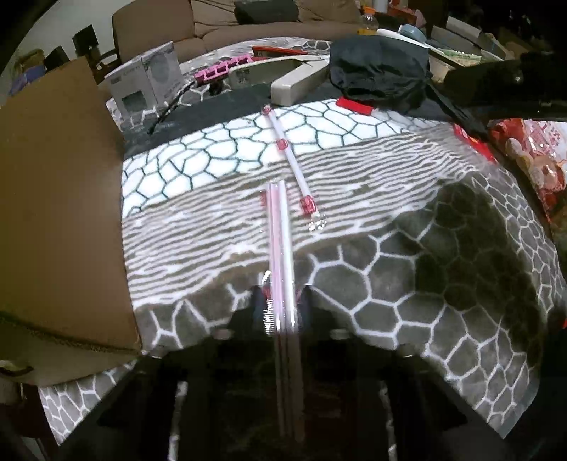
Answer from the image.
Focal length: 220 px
Determine whether the surface at (x=361, y=78) is positioned farther from the camera than the patterned cloth at (x=425, y=284). -> yes
Which is further off, the surface at (x=154, y=107) or the surface at (x=433, y=350)? -> the surface at (x=154, y=107)
What's the camera's distance to the surface at (x=396, y=232)? -> 145 millimetres
Could you figure out which of the surface at (x=332, y=204) and the surface at (x=432, y=350) is farther away? -> the surface at (x=332, y=204)
Give me the range from the camera to the surface at (x=334, y=277). -> 131 millimetres
Distance between the surface at (x=154, y=107) and the patterned cloth at (x=425, y=284) please -> 389 millimetres
